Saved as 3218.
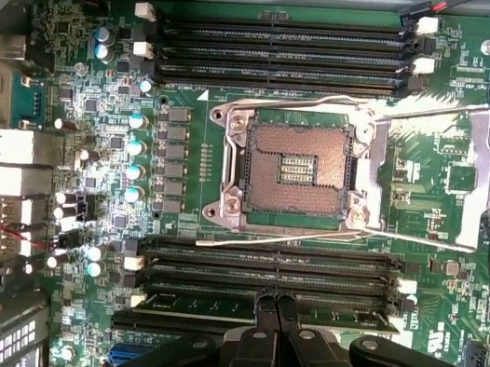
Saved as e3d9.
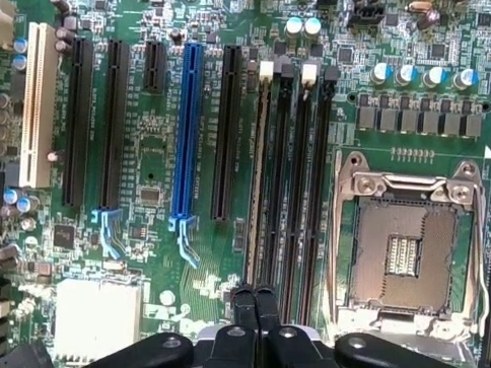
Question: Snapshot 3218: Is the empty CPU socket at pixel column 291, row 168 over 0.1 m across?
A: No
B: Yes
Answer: A

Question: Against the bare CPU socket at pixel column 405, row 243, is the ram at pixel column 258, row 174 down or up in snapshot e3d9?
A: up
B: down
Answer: A

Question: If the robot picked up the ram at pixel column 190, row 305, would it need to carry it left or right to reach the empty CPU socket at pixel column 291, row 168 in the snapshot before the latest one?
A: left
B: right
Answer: B

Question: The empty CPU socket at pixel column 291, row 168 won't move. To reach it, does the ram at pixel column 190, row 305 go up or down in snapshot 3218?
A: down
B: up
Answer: B

